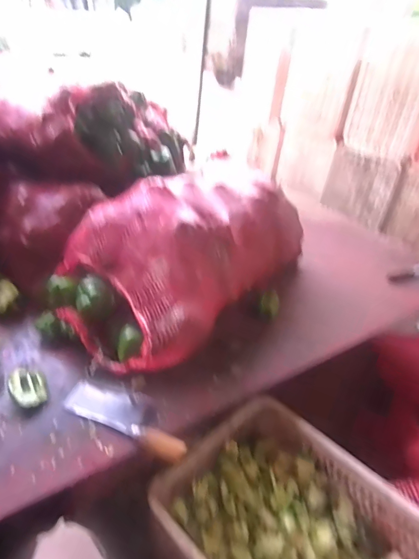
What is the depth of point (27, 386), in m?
0.76
